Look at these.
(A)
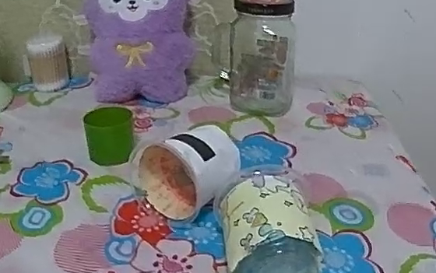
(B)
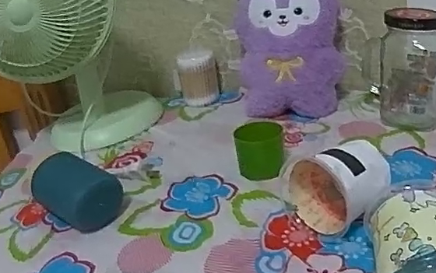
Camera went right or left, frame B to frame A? right
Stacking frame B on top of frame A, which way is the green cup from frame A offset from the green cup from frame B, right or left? left
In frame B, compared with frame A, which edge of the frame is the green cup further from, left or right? left
